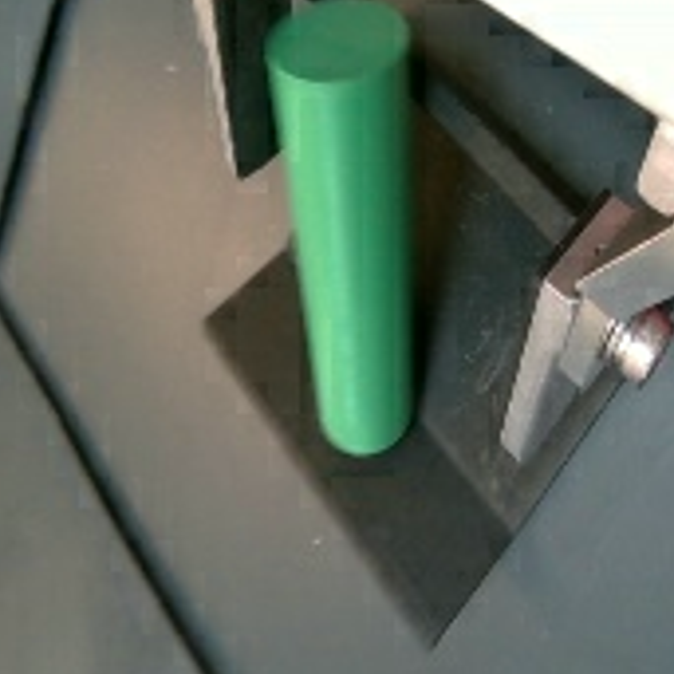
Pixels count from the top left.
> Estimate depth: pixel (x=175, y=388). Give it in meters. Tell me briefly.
The estimated depth of pixel (x=175, y=388) from the camera is 0.295 m.
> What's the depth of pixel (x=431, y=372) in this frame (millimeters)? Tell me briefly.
From the viewpoint of this photo, pixel (x=431, y=372) is 215 mm away.
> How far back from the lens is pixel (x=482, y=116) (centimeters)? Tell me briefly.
Pixel (x=482, y=116) appears at a camera distance of 15.4 cm.
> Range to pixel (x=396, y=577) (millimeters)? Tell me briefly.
From the lens, pixel (x=396, y=577) is about 195 mm away.
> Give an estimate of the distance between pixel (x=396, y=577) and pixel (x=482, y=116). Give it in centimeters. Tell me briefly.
The direct distance between pixel (x=396, y=577) and pixel (x=482, y=116) works out to 10.9 cm.
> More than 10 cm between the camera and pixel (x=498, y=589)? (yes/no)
yes
